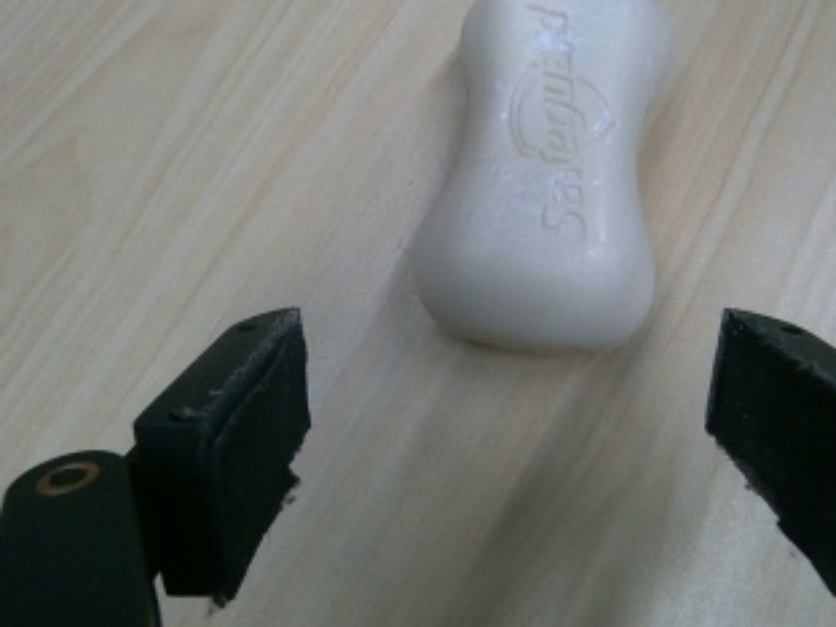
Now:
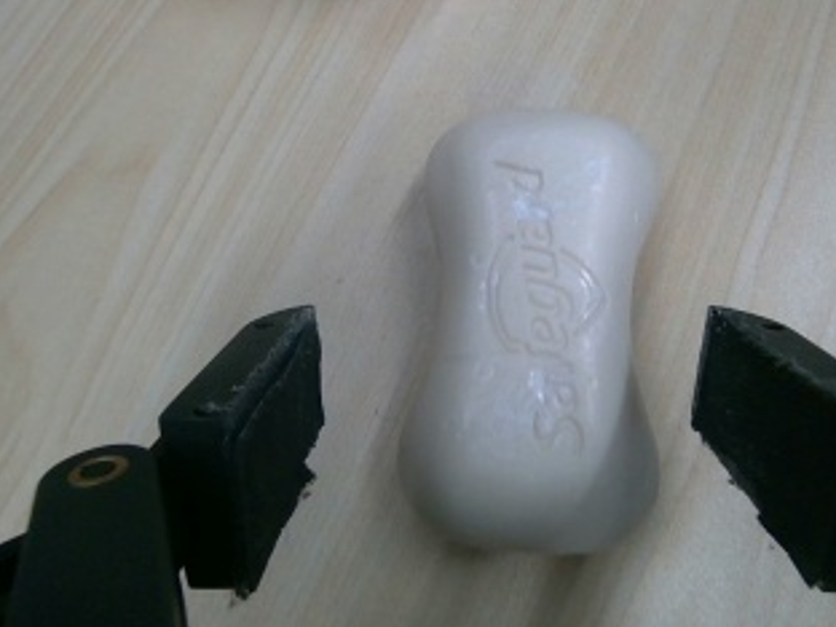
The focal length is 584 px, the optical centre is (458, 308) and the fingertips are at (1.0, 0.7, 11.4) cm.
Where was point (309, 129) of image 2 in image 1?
[359, 5]
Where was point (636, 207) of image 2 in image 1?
[650, 54]
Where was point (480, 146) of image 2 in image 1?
out of view
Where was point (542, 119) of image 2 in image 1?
out of view
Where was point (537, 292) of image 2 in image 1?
[554, 110]
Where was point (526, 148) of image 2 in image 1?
out of view
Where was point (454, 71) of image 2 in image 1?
out of view
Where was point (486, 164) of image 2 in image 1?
[517, 7]
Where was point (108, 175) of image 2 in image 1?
[175, 35]
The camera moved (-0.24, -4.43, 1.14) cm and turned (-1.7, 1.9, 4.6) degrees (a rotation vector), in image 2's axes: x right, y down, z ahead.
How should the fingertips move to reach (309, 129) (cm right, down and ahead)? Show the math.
In image 1: (359, 5)
Lens distortion: small
Without the rotation = (359, 5) rotated by (1.7, -1.9, -4.6) degrees = (312, -10)
Shift in y = -10 - 129 = -139 px
Pixels from centre = -10 - 308 = -318 px
Depth = (focal length × move down - pixels from centre × move ahead) / shift = (584 × (-4.43) - (-318) × 1.14) / (-139) = (-2587.12 - (-362.52)) / (-139) = -2224.6 / (-139) = 16.0 cm
Right of the camera = (x - centre x) × depth / focal length = (309 - 458) × 16.0 / 584 = -4.1 cm
Down from the camera = (y - centre y) × depth / focal length = (129 - 308) × 16.0 / 584 = -4.9 cm
Offset = (right, down, depth) - fingertips = (-4.1, -4.9, 16.0) - (1.0, 0.7, 11.4) = (-5.1, -5.6, 4.6) cm
Between the fingers? no
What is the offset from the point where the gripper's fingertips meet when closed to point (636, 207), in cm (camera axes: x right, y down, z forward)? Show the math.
In image 1: (650, 54)
Lens distortion: small
Without the rotation = (650, 54) rotated by (1.7, -1.9, -4.6) degrees = (610, 22)
Shift in y = 22 - 207 = -185 px
Pixels from centre = 22 - 308 = -286 px
Depth = (focal length × move down - pixels from centre × move ahead) / shift = (584 × (-4.43) - (-286) × 1.14) / (-185) = (-2587.12 - (-326.04)) / (-185) = -2261.08 / (-185) = 12.2 cm
Right of the camera = (x - centre x) × depth / focal length = (636 - 458) × 12.2 / 584 = 3.7 cm
Down from the camera = (y - centre y) × depth / focal length = (207 - 308) × 12.2 / 584 = -2.1 cm
Offset = (right, down, depth) - fingertips = (3.7, -2.1, 12.2) - (1.0, 0.7, 11.4) = (2.7, -2.8, 0.8) cm
Between the fingers? no
